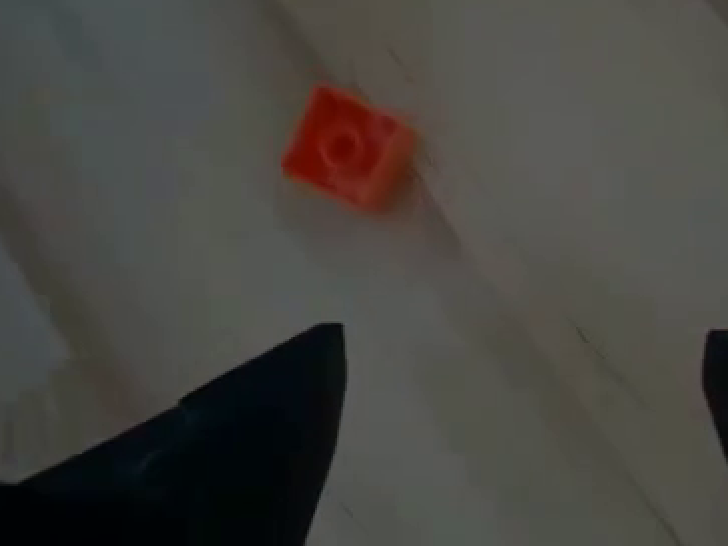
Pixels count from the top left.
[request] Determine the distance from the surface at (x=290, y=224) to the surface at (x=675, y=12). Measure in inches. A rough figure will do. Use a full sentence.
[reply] In the real scene, the surface at (x=290, y=224) and the surface at (x=675, y=12) are separated by 6 inches, point to point.
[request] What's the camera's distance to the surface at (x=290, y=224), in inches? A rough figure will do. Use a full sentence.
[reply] Seen from the camera, the surface at (x=290, y=224) lies at a depth of 9 inches.
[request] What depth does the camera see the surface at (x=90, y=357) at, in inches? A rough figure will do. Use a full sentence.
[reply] The surface at (x=90, y=357) has a depth from the camera of 10 inches.
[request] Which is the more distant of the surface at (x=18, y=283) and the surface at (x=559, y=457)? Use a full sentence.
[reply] Comparing how far the surface at (x=18, y=283) and the surface at (x=559, y=457) are from the camera, the farther is the surface at (x=18, y=283).
